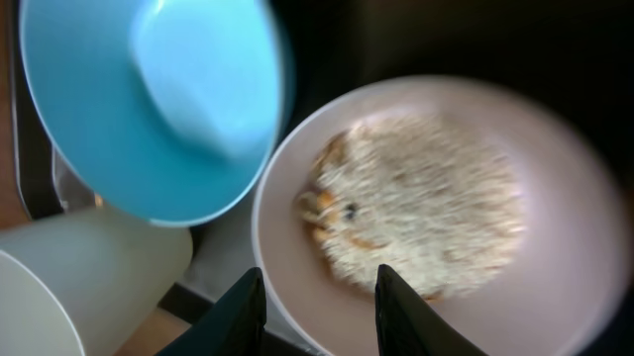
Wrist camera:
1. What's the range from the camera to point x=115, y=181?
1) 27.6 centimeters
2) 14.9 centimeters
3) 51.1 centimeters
2
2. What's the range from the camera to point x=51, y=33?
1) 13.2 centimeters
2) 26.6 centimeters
1
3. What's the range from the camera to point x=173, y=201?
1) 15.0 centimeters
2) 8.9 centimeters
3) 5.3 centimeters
1
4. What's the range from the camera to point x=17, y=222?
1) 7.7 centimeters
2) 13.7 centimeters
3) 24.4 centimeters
3
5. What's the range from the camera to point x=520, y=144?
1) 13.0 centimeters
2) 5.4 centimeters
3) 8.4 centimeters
1
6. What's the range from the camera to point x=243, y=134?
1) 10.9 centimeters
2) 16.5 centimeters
2
